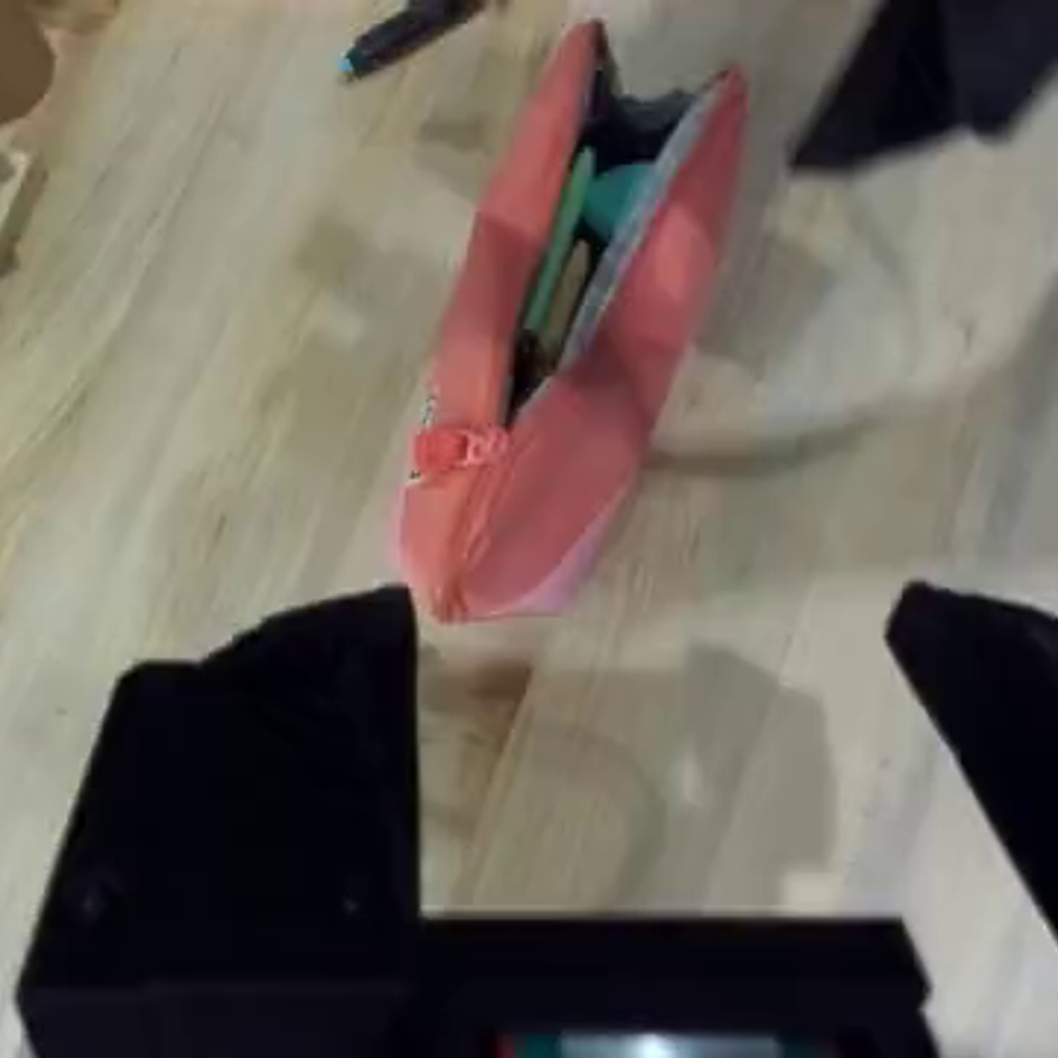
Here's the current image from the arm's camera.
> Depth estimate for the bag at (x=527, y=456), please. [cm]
36.3 centimetres
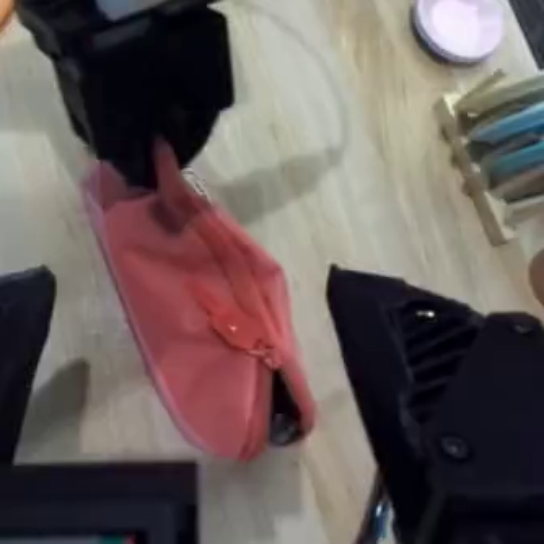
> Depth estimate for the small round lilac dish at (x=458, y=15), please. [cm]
51.5 centimetres
